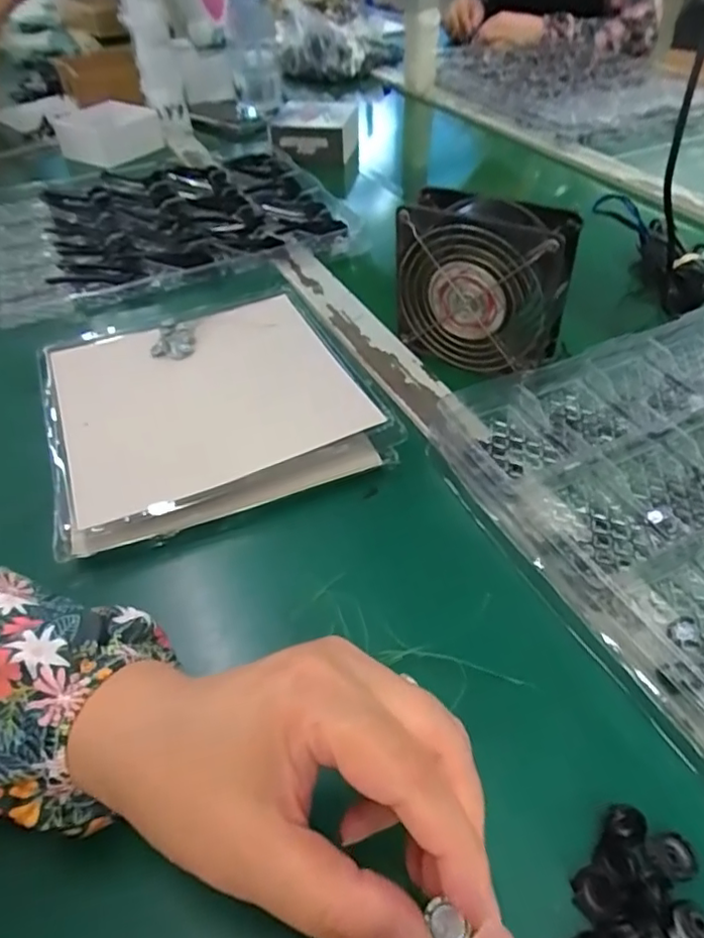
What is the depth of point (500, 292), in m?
0.408
